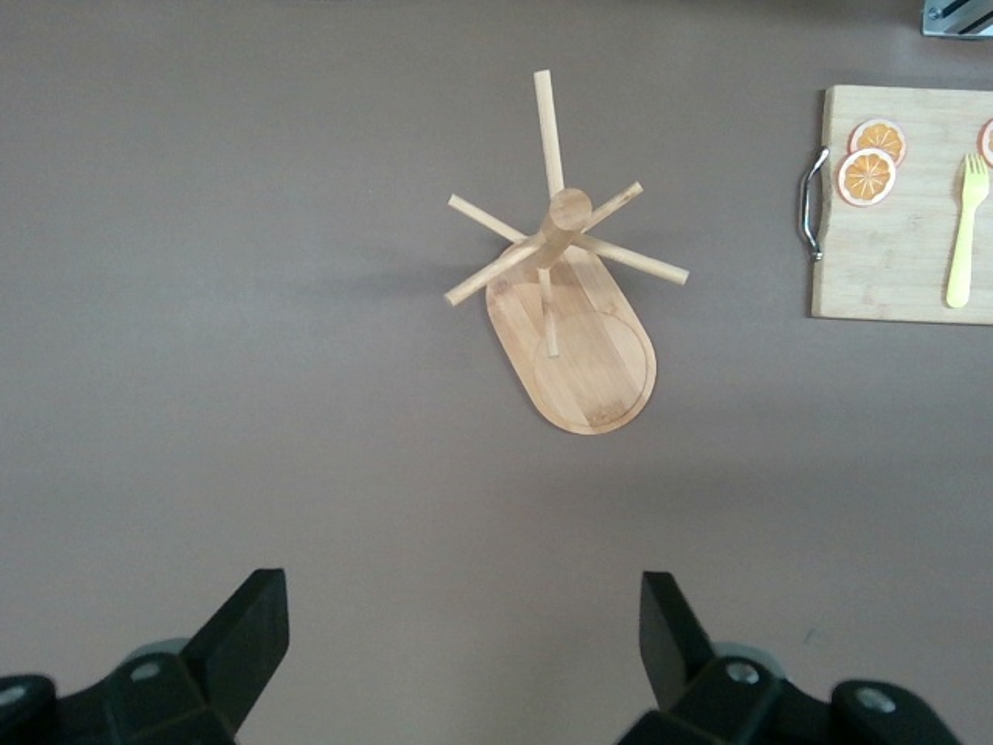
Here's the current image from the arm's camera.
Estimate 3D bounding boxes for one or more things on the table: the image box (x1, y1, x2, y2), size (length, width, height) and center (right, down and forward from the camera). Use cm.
1. wooden mug rack: [445, 70, 687, 435]; [22.9, 19.6, 28.8]; [7.0, -4.8, 49.0] cm

